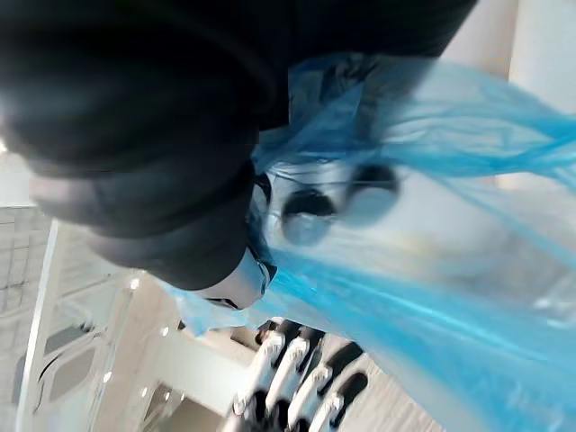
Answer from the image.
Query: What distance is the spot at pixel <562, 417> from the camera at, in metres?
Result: 0.096
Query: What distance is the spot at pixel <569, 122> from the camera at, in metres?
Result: 0.095
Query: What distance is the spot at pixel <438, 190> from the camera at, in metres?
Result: 0.107
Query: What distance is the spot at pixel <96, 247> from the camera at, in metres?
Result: 0.059
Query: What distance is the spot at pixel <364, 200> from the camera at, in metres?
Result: 0.104
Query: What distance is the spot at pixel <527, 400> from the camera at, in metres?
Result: 0.101
